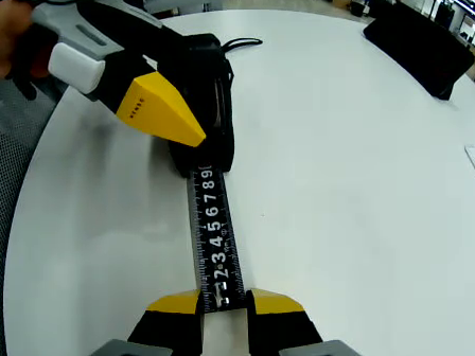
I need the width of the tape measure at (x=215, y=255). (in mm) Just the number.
23

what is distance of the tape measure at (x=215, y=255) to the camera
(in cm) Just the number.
12

